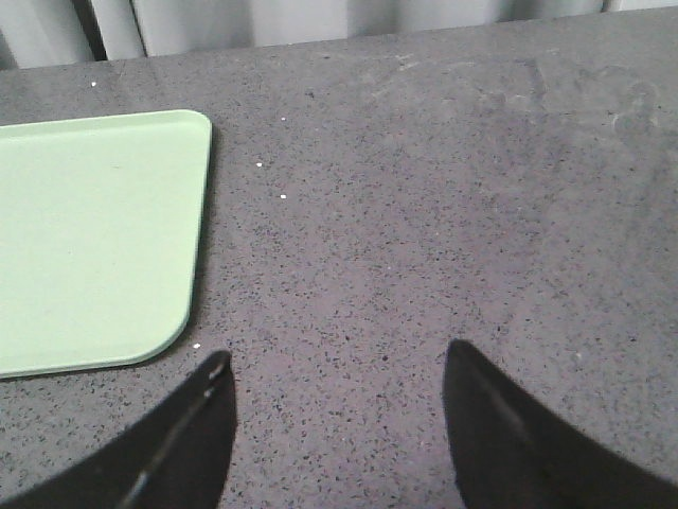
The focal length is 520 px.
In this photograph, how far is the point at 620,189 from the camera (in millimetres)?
403

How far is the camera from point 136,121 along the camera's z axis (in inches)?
19.23

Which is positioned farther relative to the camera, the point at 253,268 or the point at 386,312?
the point at 253,268

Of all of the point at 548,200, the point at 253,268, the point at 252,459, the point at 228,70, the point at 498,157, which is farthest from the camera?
the point at 228,70

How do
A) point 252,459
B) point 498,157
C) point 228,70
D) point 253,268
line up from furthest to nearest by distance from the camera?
point 228,70 → point 498,157 → point 253,268 → point 252,459

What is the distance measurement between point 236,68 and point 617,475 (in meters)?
0.559

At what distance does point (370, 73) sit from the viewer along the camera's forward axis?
1.774 feet

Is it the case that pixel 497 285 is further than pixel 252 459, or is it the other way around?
pixel 497 285

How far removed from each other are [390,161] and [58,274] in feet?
0.878

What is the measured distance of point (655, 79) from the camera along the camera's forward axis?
0.504m

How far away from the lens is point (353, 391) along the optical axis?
301 mm

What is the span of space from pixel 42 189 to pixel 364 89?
304mm

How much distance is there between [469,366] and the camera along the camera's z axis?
0.100 m

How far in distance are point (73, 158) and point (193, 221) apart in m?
0.148

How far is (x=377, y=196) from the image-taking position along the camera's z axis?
0.412 m

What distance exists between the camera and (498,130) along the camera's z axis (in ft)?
1.517

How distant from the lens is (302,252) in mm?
376

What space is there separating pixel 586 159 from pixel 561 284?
139 mm

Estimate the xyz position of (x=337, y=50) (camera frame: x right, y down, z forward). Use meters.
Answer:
(0.002, -0.212, 0.578)

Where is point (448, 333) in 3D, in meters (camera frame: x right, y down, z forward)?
(0.070, 0.057, 0.324)

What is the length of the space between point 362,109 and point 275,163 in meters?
0.109

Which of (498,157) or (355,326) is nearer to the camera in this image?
(355,326)

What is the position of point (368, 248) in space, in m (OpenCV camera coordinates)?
(0.023, 0.005, 0.375)
